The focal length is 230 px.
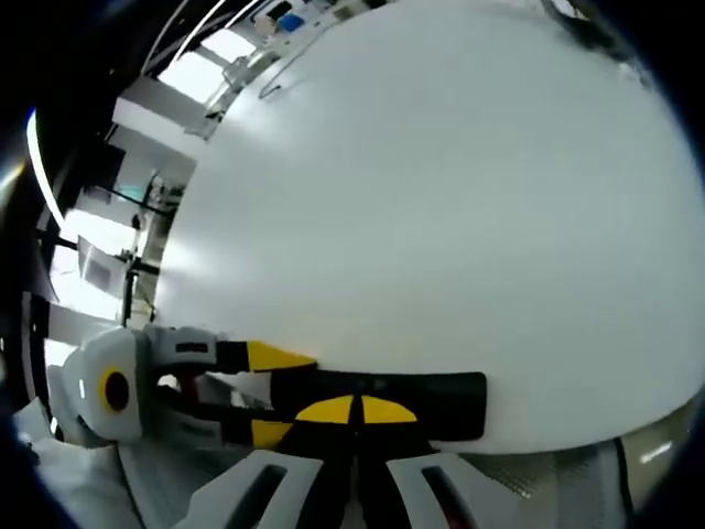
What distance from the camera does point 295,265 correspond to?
0.640 ft

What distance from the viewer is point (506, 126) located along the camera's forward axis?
0.118 metres

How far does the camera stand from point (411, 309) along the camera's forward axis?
0.136 metres

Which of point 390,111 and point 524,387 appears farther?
point 390,111

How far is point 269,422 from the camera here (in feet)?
0.403

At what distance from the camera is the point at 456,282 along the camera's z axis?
125 mm

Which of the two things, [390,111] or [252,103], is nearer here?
[390,111]

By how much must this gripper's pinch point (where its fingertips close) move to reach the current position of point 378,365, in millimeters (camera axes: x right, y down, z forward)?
(4, -5, 11)

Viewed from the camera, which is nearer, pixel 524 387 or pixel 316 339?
pixel 524 387

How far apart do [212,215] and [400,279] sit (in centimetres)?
37.1

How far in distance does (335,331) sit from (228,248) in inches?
8.12

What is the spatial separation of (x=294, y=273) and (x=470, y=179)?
0.511 feet

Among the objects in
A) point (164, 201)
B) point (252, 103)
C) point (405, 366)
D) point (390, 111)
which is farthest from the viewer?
point (164, 201)

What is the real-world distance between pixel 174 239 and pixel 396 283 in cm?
65.2

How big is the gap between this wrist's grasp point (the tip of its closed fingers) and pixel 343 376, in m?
0.018

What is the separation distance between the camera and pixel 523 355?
0.314 feet

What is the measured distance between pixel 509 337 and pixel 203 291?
1.179ft

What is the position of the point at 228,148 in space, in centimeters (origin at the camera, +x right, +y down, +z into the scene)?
(-30.3, -33.1, 43.3)

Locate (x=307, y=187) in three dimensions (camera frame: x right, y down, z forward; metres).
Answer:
(-0.045, -0.096, 0.213)

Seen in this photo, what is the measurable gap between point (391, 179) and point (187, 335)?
184mm

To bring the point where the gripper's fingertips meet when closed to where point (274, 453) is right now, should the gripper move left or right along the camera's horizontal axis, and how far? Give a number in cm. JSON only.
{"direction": "left", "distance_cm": 3.5}

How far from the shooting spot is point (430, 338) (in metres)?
0.126

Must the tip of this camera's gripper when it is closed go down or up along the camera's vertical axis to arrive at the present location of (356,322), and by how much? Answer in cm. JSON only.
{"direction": "up", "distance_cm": 3.0}

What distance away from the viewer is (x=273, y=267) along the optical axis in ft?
0.692

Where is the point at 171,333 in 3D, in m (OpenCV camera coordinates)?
(-0.123, 0.033, 0.120)

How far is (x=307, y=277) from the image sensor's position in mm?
185

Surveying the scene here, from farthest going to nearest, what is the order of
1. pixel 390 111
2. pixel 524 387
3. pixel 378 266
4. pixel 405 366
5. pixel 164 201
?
pixel 164 201, pixel 390 111, pixel 378 266, pixel 405 366, pixel 524 387
